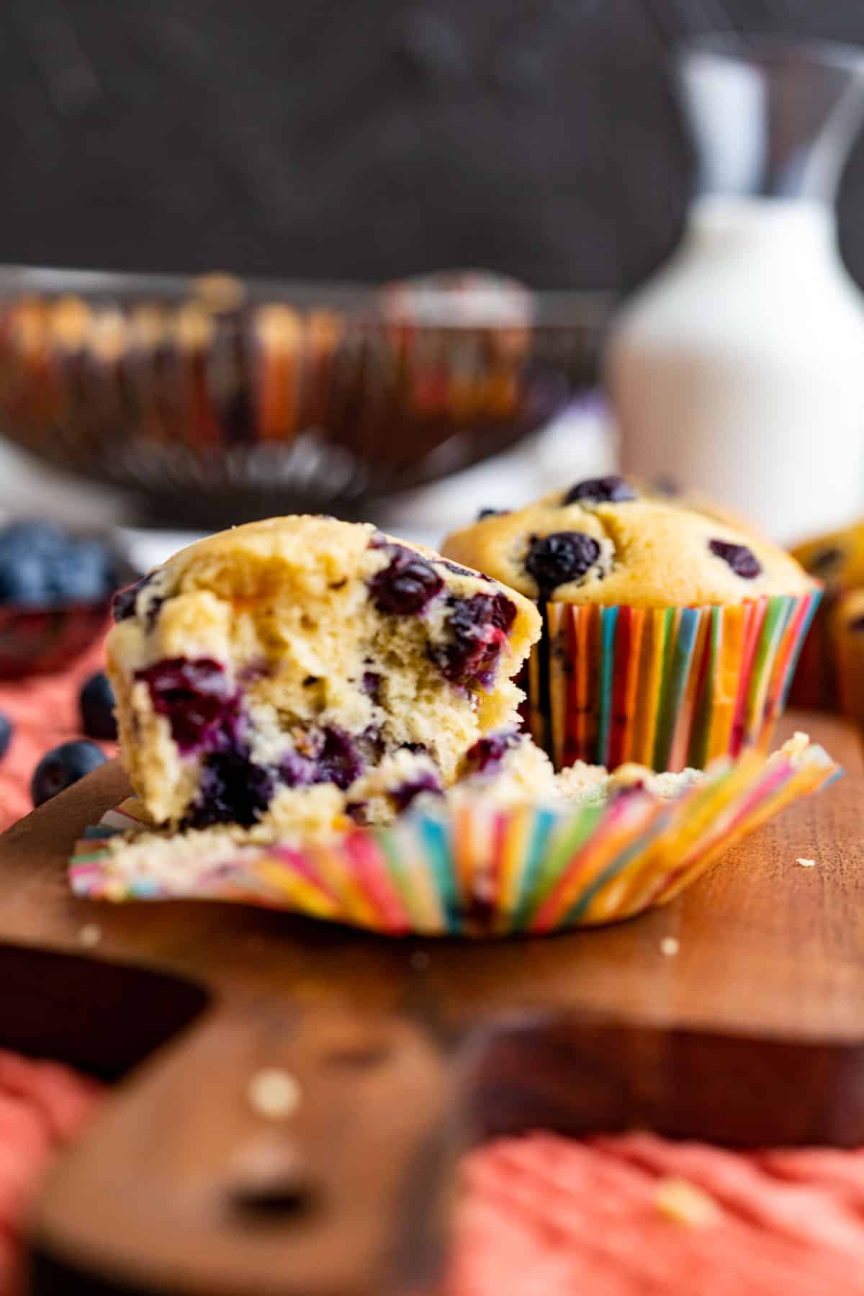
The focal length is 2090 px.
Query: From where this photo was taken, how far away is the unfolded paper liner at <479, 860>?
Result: 28.6 centimeters
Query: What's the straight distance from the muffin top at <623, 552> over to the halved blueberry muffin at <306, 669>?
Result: 8.8 centimeters
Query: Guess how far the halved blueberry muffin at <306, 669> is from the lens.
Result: 33.2 centimeters
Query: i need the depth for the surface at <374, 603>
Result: 33.5 centimeters
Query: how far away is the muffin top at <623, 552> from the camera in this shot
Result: 39.6 centimeters
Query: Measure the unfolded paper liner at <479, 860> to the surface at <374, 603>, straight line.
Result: 6.3 centimeters
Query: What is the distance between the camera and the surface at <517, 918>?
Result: 29.9 centimeters
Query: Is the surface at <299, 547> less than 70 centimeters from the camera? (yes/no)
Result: yes
